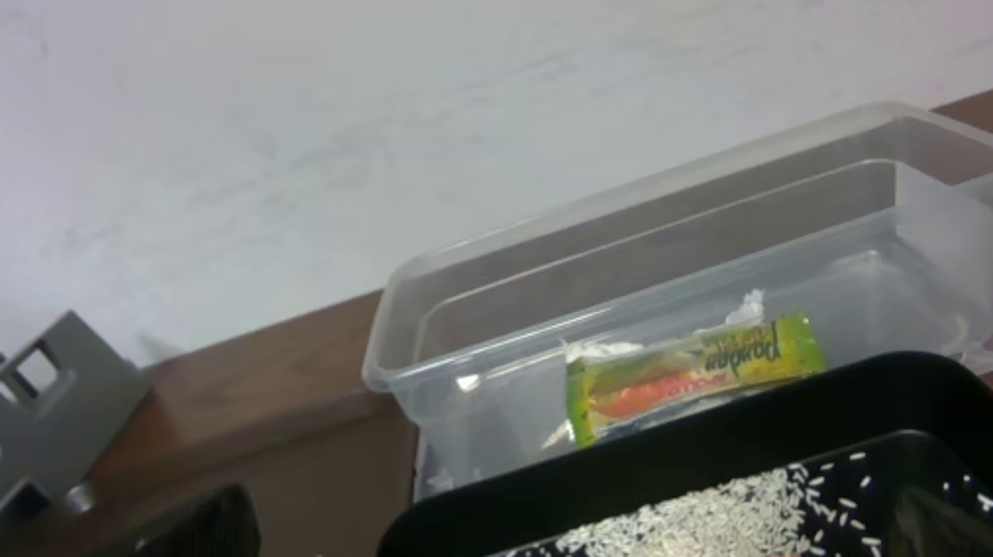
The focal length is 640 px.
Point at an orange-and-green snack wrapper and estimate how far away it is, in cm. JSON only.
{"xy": [727, 359], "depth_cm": 33.9}
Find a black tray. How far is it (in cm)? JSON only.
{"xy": [905, 408], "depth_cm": 30.0}
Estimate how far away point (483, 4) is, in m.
0.510
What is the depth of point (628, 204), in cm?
40.4
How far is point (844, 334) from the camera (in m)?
0.345
